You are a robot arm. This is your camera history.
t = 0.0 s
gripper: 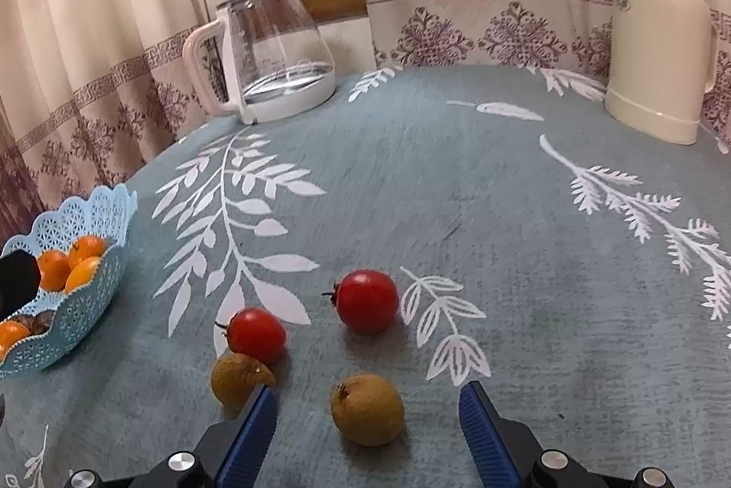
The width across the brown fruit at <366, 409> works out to 0.027 m.
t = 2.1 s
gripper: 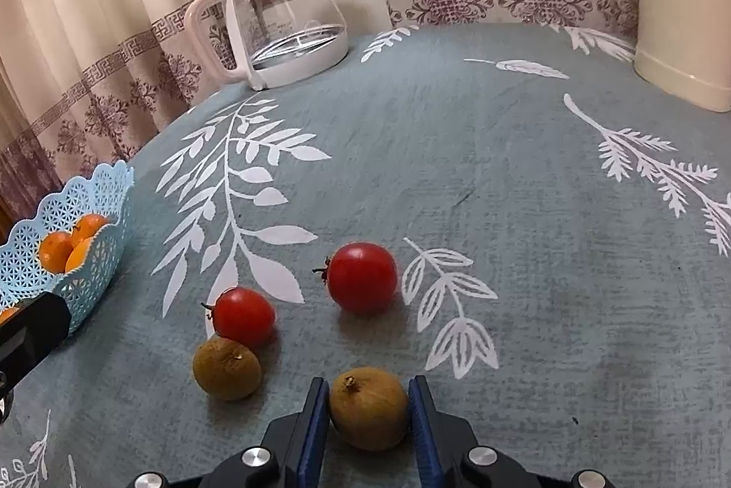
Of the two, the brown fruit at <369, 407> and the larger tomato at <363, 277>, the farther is the larger tomato.
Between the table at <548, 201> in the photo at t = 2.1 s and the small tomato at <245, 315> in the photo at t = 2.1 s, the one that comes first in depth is the small tomato.
